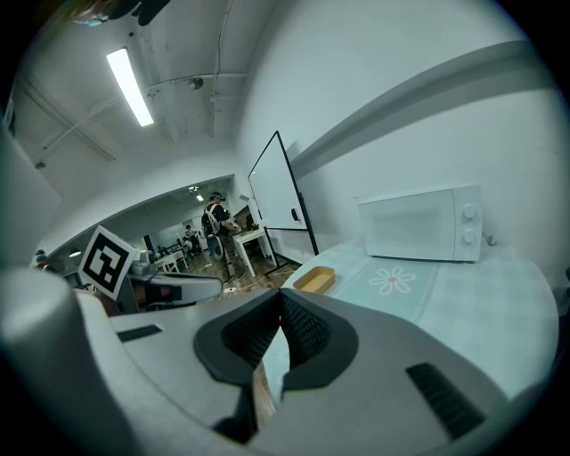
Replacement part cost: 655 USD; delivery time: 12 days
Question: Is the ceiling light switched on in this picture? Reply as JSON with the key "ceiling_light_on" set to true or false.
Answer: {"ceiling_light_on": true}

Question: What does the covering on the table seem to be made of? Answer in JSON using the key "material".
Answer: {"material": "fabric"}

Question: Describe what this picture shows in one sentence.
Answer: A wide-angle view past a gripper shows a white microwave and a small yellowish tray on a cloth-covered table, with a whiteboard and people in a large room behind.

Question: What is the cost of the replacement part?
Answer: 655 USD

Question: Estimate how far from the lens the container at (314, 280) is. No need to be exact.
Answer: 2 ft.

